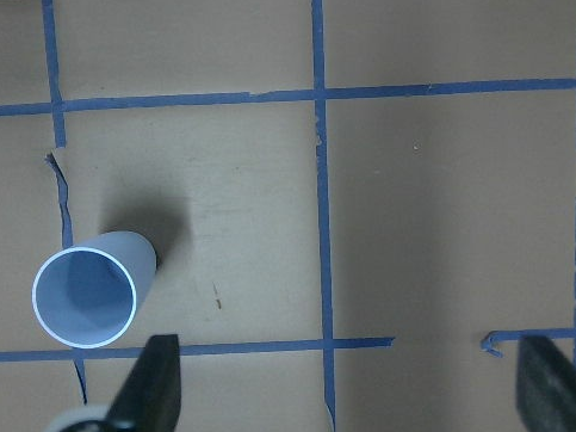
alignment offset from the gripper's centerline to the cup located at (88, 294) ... 8.0 inches to the left / 4.2 inches down
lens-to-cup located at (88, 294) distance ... 19.3 inches
